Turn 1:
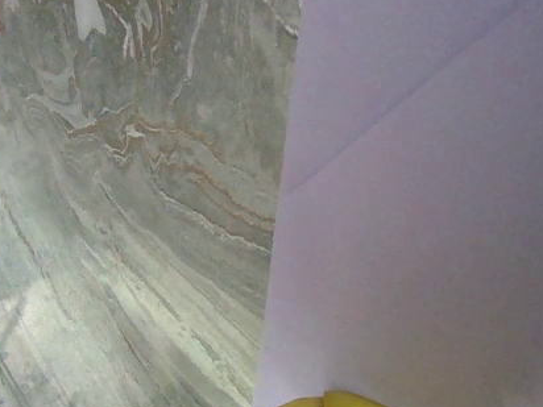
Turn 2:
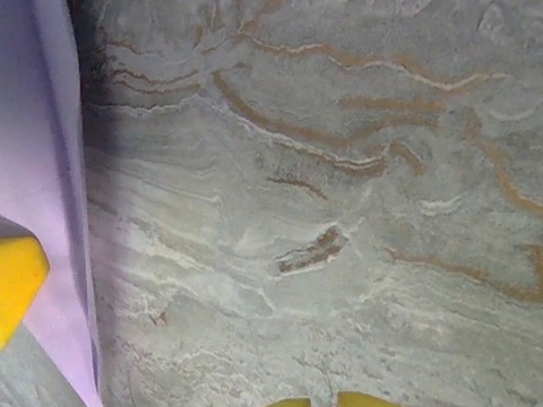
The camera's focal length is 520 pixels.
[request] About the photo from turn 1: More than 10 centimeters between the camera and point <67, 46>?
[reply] Yes
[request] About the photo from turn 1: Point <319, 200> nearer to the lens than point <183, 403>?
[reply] Yes
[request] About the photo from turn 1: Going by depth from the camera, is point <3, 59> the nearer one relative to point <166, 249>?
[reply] No
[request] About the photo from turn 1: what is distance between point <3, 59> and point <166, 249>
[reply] A straight line from point <3, 59> to point <166, 249> would be 15.5 centimeters long.
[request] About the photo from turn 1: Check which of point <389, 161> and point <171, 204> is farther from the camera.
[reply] Measured from the camera, the farther of point <389, 161> and point <171, 204> is point <171, 204>.
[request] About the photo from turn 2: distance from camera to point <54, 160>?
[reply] The distance between the camera and point <54, 160> comes out to 18.8 centimeters.
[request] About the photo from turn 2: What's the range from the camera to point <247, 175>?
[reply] The depth of point <247, 175> is 13.0 centimeters.
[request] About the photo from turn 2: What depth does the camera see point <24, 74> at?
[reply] Looking through the camera, point <24, 74> is about 17.7 centimeters away.
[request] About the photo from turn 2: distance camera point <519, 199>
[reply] Point <519, 199> is at a depth of 8.2 centimeters.
